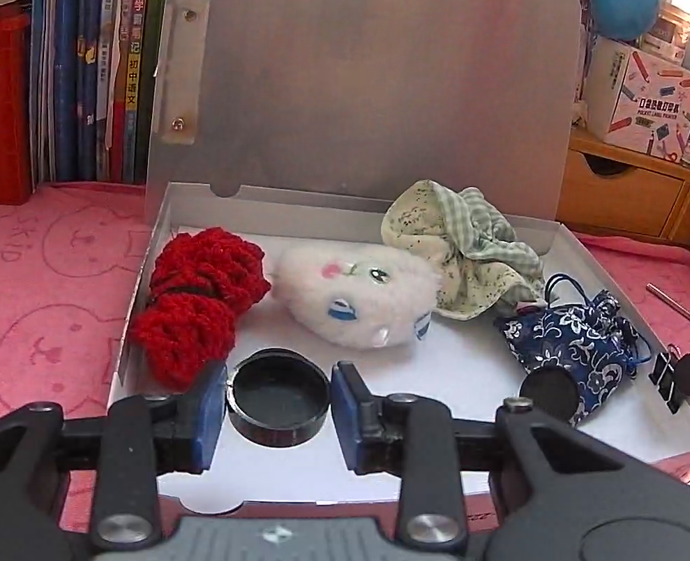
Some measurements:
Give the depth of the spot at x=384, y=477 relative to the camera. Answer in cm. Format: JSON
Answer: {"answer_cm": 21.6}
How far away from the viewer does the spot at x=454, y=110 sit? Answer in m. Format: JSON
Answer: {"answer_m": 0.370}
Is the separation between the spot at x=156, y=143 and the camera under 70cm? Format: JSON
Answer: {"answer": true}
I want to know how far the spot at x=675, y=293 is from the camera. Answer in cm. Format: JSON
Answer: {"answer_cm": 42.3}
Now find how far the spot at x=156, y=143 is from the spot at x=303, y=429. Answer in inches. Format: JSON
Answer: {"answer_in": 9.7}
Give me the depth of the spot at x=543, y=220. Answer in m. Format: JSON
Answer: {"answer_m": 0.388}
